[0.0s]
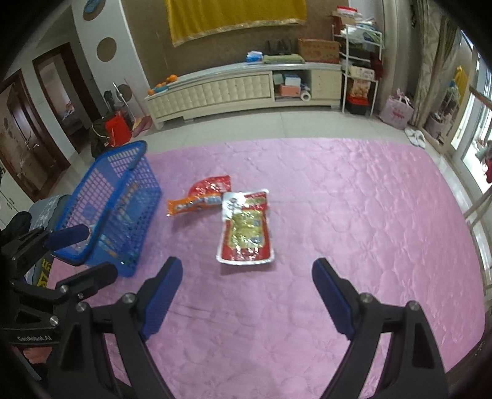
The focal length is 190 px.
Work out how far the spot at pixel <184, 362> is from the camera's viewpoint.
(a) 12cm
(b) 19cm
b
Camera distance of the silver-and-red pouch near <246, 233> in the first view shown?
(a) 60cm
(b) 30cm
b
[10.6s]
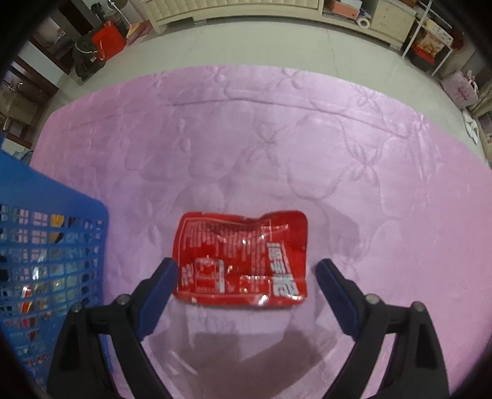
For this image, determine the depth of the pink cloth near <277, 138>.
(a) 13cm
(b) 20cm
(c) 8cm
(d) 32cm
a
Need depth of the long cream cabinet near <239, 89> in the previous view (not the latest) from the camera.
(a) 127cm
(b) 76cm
a
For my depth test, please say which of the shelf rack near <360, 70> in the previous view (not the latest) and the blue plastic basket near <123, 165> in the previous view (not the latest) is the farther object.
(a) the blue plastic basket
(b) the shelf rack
b
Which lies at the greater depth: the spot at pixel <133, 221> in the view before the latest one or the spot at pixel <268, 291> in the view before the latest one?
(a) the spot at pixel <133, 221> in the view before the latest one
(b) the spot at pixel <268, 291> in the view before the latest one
a
